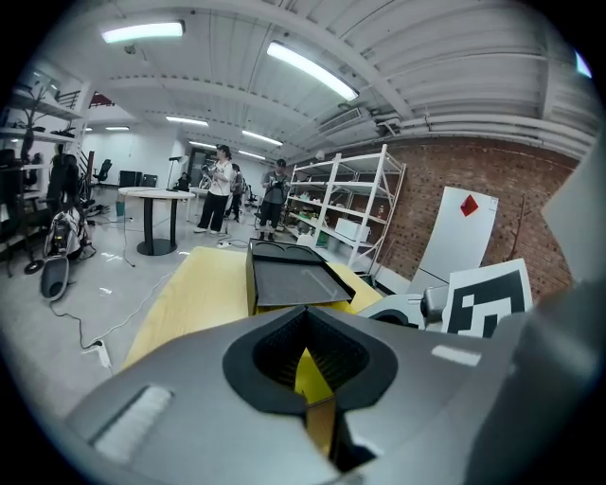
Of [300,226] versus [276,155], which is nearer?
[300,226]

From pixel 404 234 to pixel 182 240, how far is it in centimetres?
779.5

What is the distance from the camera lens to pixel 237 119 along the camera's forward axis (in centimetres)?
702.6

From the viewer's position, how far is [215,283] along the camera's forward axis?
2.088 feet

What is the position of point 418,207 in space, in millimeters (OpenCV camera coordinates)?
(3582, -1037, 3868)

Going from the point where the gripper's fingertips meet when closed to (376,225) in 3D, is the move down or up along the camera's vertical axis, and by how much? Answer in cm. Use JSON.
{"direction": "up", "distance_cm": 59.4}

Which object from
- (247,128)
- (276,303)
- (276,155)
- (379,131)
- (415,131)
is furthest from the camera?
(276,155)

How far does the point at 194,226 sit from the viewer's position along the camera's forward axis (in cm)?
563.2

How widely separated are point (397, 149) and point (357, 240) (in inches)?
159.61

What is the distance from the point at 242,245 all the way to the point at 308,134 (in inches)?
307.85

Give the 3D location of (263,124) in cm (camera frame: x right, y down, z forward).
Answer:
(-282.1, -741.3, 746.8)

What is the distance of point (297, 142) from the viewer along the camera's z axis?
9.476 metres

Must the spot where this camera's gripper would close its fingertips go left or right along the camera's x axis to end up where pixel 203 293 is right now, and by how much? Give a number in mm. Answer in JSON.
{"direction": "left", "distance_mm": 488}

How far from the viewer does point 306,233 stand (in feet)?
24.394

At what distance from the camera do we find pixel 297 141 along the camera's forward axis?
9324 mm

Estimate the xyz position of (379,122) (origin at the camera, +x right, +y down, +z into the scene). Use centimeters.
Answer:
(272.3, -448.5, 419.4)

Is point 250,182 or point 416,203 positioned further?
point 250,182

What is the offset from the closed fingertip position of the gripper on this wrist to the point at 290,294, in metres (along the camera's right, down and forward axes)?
(-0.079, 0.165, 0.443)

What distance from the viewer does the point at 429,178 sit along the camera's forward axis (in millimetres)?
3539

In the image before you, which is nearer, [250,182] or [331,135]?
[331,135]

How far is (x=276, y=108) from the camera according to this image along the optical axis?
535.9 centimetres

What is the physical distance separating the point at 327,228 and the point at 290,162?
10557mm

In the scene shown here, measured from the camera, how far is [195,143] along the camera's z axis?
9.565 metres

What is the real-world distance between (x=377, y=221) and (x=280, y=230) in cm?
631.6

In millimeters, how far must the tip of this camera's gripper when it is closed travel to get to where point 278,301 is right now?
439

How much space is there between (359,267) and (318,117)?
7282 mm

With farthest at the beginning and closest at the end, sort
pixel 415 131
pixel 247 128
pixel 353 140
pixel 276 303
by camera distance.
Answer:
pixel 247 128
pixel 353 140
pixel 415 131
pixel 276 303
